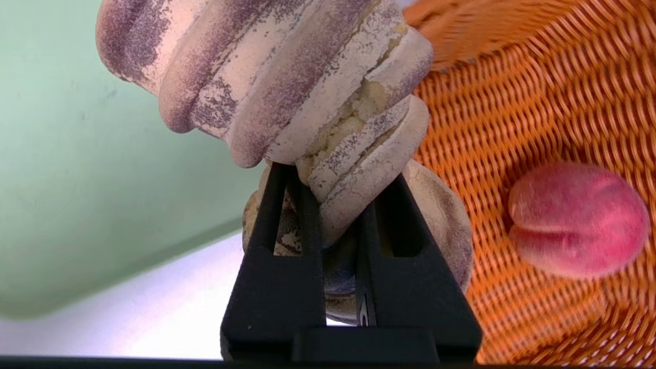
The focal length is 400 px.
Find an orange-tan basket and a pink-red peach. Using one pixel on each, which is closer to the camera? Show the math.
Orange-tan basket: pixel (563, 76), depth ≈ 28.1 cm
Pink-red peach: pixel (576, 220), depth ≈ 22.6 cm
Depths: 22.6 < 28.1
Closer to the camera: pink-red peach
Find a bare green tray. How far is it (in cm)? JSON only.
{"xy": [16, 107], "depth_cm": 23.7}
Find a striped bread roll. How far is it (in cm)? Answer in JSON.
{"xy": [277, 40], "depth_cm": 7.9}
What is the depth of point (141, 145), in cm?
25.1
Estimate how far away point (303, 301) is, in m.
0.068
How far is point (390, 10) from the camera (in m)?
0.083
